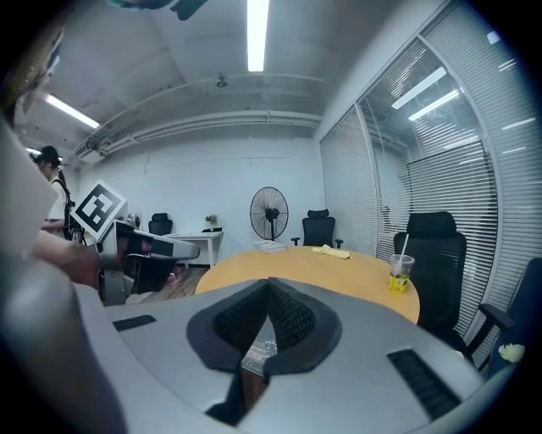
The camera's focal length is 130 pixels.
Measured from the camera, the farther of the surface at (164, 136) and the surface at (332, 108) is the surface at (164, 136).
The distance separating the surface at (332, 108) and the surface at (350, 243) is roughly 6.8 feet.
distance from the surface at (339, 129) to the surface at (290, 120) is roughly 3.0 feet
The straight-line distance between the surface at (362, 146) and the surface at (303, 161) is 4.2 feet.
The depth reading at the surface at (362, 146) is 3.9 feet.
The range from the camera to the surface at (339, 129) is 5.1 feet.
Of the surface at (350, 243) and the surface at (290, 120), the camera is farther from the surface at (290, 120).
